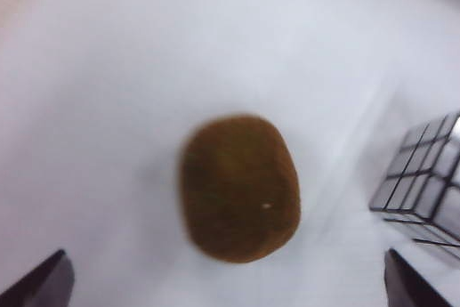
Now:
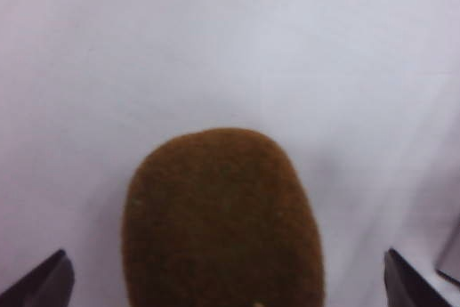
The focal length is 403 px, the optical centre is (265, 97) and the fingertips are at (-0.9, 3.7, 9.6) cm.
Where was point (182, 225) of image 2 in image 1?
[222, 164]
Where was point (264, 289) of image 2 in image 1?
[270, 196]
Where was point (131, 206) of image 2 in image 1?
[187, 157]
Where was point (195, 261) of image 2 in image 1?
[230, 182]
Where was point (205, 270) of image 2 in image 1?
[236, 187]
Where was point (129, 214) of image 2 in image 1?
[185, 163]
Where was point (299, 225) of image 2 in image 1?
[287, 166]
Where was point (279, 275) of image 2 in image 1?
[278, 189]
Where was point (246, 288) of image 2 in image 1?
[259, 196]
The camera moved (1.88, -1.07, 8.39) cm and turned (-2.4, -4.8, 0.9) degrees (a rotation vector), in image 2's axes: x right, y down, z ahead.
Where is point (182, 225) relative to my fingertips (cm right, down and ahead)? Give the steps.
Same point in image 1: (222, 164)
Lens distortion: small
With the camera's turn undone = (222, 164) rotated by (2.4, 4.8, -0.9) degrees = (257, 147)
Disparity in y = 147 − 225 = -78 px
Pixels from centre = 147 − 97 = 50 px
Depth = (focal length × move down − pixels from centre × move ahead) / disparity = (403 × (-1.07) − 50 × 8.39) / (-78) = (-431.21 − 419.5) / (-78) = -850.71 / (-78) = 10.9 cm
Right of the camera = (x − centre x) × depth / focal length = (182 − 265) × 10.9 / 403 = -2.2 cm
Down from the camera = (y − centre y) × depth / focal length = (225 − 97) × 10.9 / 403 = 3.5 cm
From the fingertips = (right, down, depth) − fingertips = (-2.2, 3.5, 10.9) − (-0.9, 3.7, 9.6) = (-1.3, -0.2, 1.3) cm
Would closing now pinch that exact spot? maybe
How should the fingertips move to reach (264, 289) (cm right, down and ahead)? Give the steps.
Same point in image 1: (270, 196)
Lens distortion: small
With the camera's turn undone = (270, 196) rotated by (2.4, 4.8, -0.9) degrees = (305, 178)
Disparity in y = 178 − 289 = -111 px
Pixels from centre = 178 − 97 = 81 px
Depth = (focal length × move down − pixels from centre × move ahead) / disparity = (403 × (-1.07) − 81 × 8.39) / (-111) = (-431.21 − 679.59) / (-111) = -1110.8 / (-111) = 10.0 cm
Right of the camera = (x − centre x) × depth / focal length = (264 − 265) × 10.0 / 403 = 0.0 cm
Down from the camera = (y − centre y) × depth / focal length = (289 − 97) × 10.0 / 403 = 4.8 cm
From the fingertips = (right, down, depth) − fingertips = (0.0, 4.8, 10.0) − (-0.9, 3.7, 9.6) = (0.9, 1.1, 0.4) cm
Would closing now pinch that exact spot? maybe
